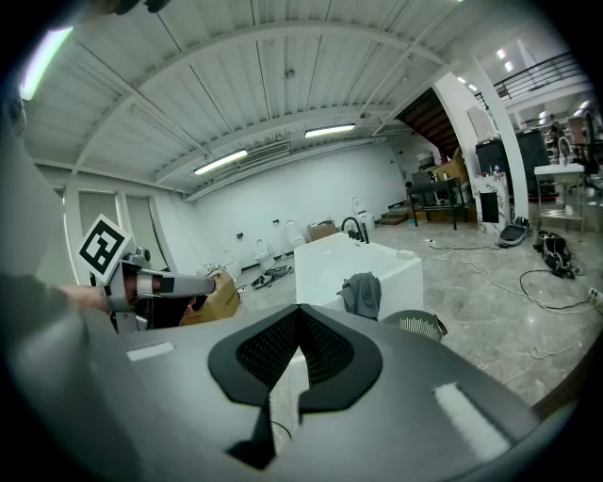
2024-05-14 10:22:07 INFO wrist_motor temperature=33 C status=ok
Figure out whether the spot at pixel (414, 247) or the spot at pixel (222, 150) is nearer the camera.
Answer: The spot at pixel (414, 247), it seems.
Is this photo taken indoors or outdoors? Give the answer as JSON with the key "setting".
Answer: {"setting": "indoors"}
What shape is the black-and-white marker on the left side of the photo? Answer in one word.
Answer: Square
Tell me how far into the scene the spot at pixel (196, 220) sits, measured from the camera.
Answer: 3.51m or so.
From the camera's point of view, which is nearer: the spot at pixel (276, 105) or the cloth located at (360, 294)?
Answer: It looks like the cloth located at (360, 294) is nearer.
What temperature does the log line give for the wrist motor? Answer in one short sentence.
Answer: The log line gives a wrist motor temperature of 33 C.
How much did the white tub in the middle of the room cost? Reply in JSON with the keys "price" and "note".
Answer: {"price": null, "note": "The photo does not show what the tub cost, so I can't tell."}
